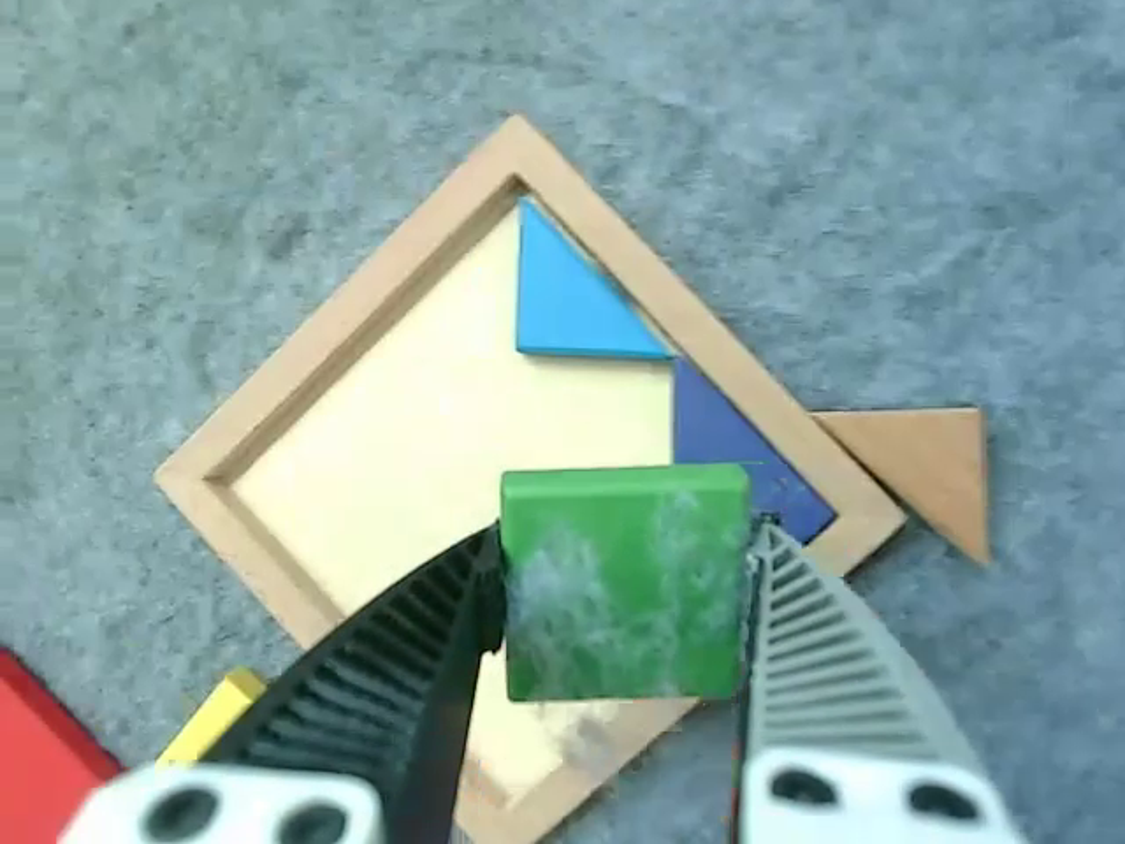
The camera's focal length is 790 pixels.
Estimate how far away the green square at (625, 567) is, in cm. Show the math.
True size: about 3.6 cm
Endpoints: (624, 469), (627, 698)
Size in the image = sqrt((627 - 624)^2 + (698 - 469)^2) = 229 px
Distance = focal length * true size / size in the image = 790 * 3.6 / 229 = 12.4 cm
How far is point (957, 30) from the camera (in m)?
0.156
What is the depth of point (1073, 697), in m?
0.165
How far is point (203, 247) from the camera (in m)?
0.191
